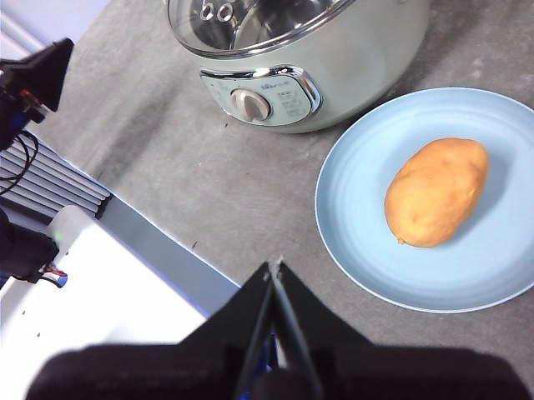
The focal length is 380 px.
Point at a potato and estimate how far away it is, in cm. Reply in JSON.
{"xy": [437, 191], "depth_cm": 27.3}
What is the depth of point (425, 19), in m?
0.36
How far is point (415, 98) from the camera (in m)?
0.35
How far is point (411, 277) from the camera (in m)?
0.31
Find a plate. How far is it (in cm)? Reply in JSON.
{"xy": [350, 225], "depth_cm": 34.8}
